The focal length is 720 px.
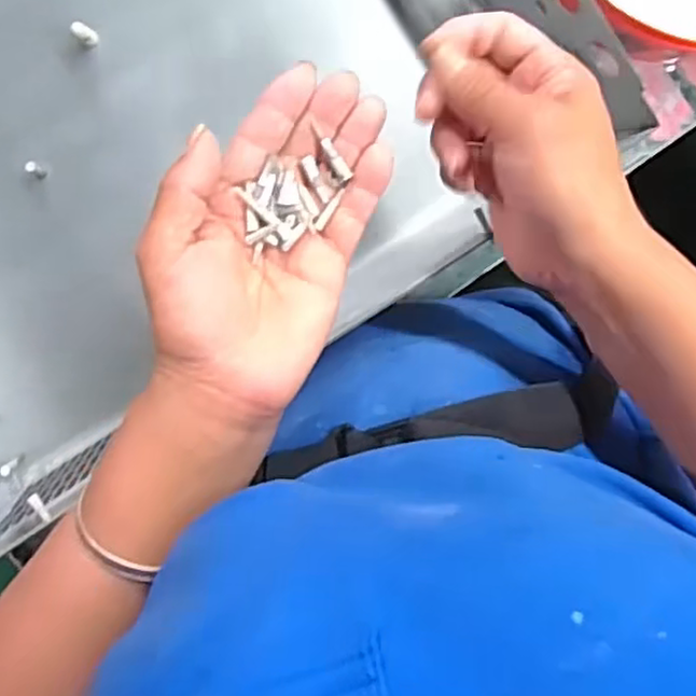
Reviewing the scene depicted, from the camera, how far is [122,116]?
1.410 ft

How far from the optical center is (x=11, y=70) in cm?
41.3

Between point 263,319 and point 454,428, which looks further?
point 454,428

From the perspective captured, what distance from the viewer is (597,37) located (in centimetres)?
34.3

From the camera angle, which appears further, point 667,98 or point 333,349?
point 667,98

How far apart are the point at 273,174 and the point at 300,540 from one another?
14.1 cm

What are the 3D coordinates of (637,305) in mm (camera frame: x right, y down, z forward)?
(108, -19, 280)

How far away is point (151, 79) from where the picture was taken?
425 millimetres

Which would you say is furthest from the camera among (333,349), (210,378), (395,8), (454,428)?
(395,8)

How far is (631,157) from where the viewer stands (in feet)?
1.562

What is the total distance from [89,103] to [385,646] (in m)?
0.364

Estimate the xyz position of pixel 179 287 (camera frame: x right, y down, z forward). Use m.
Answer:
(-0.063, -0.024, 0.264)

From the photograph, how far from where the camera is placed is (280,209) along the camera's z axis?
28.8cm

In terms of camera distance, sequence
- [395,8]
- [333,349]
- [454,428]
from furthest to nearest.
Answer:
[395,8] > [333,349] > [454,428]

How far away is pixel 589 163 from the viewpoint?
10.24 inches

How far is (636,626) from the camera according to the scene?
18.1 cm

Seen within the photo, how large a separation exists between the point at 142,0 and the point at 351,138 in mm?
215

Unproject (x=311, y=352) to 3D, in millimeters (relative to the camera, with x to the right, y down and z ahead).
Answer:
(-15, -1, 287)

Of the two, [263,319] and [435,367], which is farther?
[435,367]

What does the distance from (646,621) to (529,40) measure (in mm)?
212

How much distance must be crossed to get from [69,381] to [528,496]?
335mm

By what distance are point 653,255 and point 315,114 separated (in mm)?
142

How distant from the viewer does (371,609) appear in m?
0.201
